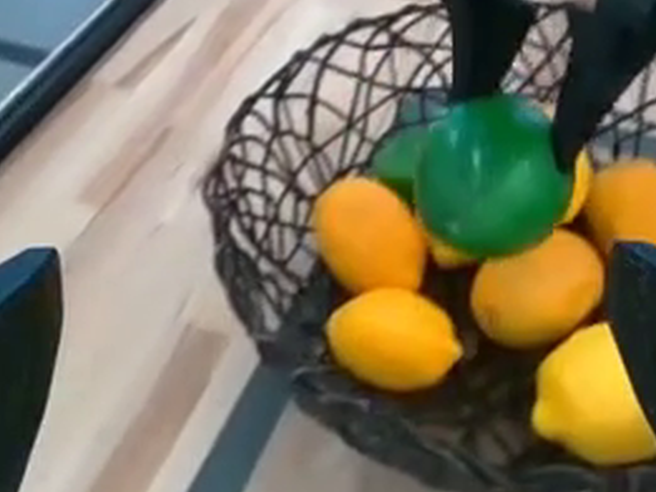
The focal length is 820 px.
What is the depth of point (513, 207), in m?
0.343
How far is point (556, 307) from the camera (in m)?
0.400
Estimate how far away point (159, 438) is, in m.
0.434
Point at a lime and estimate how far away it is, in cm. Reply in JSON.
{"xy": [491, 174], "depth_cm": 34.5}
